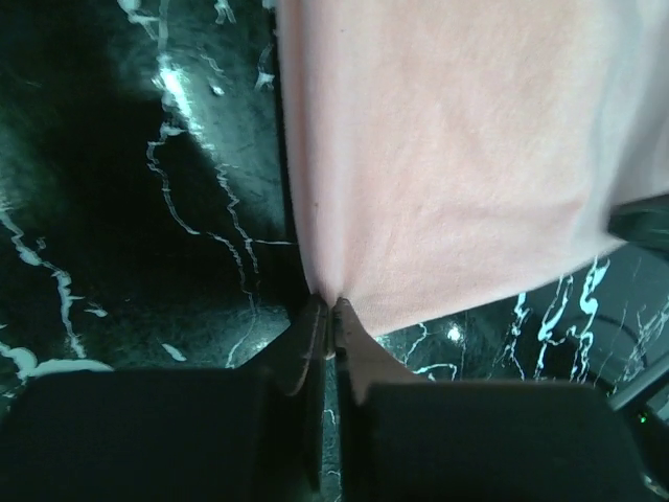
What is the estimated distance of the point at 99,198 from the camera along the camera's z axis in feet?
0.331

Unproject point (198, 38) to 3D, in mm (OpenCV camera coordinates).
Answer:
(-33, -52, 96)

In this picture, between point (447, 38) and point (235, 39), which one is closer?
point (235, 39)

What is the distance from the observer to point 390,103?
12.6cm

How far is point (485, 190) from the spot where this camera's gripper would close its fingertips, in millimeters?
75

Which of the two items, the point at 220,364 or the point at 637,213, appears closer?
the point at 220,364

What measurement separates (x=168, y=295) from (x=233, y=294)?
20 millimetres

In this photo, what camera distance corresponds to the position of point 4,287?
99mm

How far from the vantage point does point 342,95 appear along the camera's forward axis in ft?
0.384

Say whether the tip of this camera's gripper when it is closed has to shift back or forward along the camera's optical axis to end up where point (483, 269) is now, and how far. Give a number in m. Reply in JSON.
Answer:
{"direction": "forward", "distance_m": 0.030}

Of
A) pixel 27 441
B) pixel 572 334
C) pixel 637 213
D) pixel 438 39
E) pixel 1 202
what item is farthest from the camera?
pixel 572 334

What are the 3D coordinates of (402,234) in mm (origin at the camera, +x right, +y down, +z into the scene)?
(24, -7, 147)

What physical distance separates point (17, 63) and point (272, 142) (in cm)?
5.9

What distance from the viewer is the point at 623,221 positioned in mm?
199

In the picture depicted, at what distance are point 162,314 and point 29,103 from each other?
0.064 m

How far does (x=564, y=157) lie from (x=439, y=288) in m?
0.080

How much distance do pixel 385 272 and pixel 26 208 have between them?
0.108 metres

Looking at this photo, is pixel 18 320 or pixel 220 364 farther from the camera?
pixel 220 364

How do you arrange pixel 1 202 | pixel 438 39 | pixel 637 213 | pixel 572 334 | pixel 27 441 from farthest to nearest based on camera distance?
pixel 572 334 > pixel 637 213 > pixel 438 39 > pixel 1 202 > pixel 27 441

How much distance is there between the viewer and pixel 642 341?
1.264ft

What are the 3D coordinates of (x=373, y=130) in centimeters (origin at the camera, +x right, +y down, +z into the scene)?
(1.2, -3.9, 12.7)

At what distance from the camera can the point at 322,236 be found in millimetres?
133

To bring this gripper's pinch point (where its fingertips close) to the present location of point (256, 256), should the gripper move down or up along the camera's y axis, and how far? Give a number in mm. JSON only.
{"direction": "up", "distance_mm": 19}

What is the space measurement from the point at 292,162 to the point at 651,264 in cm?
31.7

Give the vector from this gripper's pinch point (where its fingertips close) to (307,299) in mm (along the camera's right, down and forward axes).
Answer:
(-8, -3, 1)

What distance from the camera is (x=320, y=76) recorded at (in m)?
0.112

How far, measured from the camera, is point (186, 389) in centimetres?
3.6
